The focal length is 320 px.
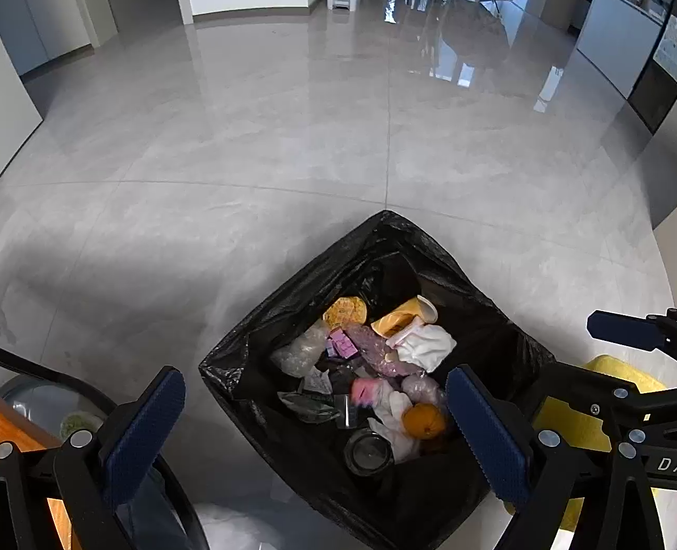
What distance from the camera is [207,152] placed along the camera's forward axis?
747 mm

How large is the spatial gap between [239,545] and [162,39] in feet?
7.001

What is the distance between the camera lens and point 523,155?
82.2 centimetres

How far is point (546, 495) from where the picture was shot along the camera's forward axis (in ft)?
0.148

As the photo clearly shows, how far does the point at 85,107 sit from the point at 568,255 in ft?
5.886

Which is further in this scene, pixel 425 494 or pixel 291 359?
pixel 291 359

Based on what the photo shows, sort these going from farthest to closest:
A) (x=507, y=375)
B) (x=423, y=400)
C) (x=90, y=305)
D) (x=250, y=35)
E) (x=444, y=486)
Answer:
(x=250, y=35), (x=90, y=305), (x=423, y=400), (x=507, y=375), (x=444, y=486)

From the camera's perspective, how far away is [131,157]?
748mm

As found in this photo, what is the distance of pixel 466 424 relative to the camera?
0.290 feet

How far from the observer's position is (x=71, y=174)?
72.7cm

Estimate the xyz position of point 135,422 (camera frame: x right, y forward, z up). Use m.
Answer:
(-0.053, 0.066, -0.038)

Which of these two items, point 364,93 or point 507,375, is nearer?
point 507,375

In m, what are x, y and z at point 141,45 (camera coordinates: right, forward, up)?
(-1.086, 1.236, 1.345)

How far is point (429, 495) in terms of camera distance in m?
0.305

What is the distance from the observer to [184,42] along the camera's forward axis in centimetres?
118.3

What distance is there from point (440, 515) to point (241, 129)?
92.2 centimetres

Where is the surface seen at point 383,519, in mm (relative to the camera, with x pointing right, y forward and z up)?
(57, 285, -273)

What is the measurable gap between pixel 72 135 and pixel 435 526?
1487 mm

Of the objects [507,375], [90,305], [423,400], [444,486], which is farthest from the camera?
[90,305]

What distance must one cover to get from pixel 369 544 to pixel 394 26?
76.18 inches

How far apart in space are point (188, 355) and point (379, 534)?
42.7cm

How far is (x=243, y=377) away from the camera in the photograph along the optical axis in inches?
12.69

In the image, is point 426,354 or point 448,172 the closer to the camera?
point 426,354
